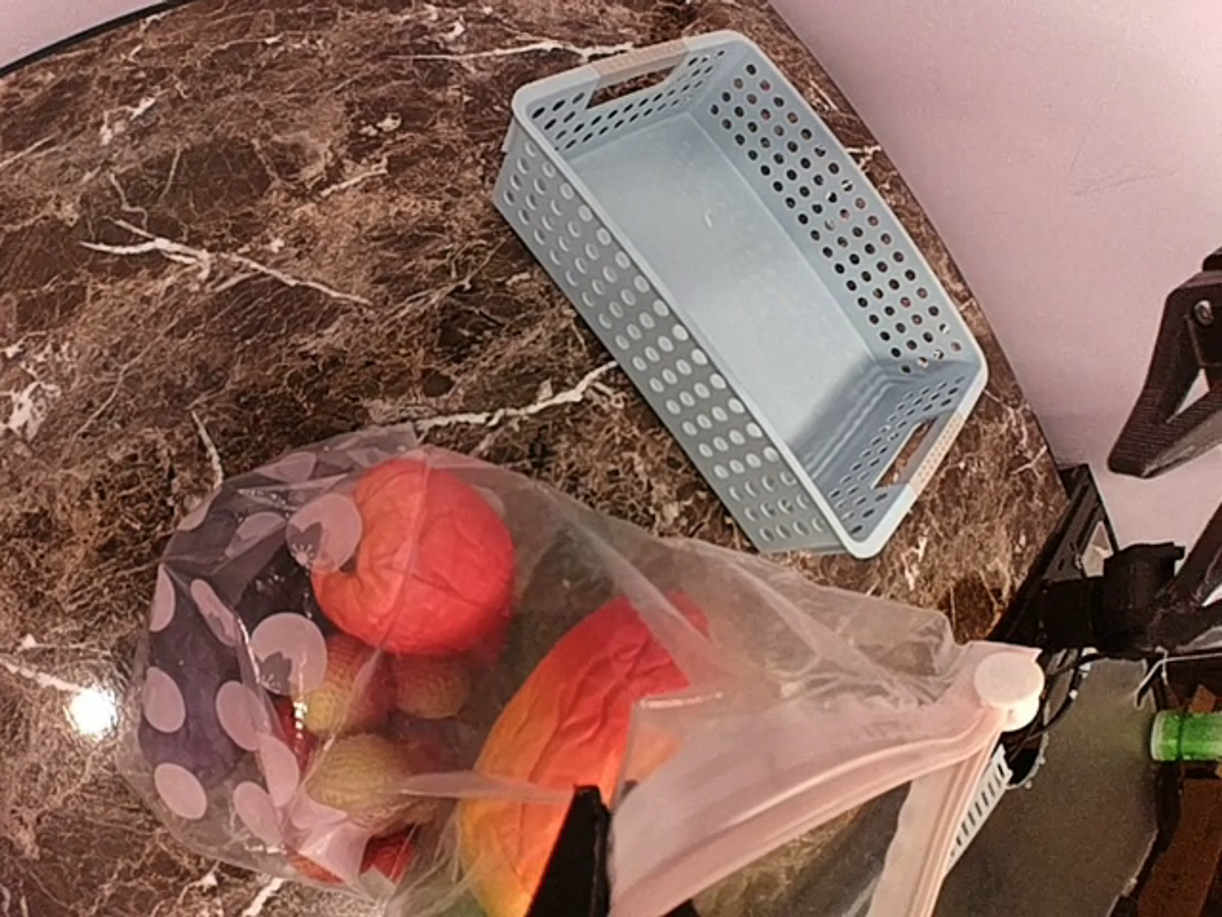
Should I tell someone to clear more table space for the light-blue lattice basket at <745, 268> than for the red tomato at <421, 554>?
yes
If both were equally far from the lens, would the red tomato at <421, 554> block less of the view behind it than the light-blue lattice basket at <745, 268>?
yes
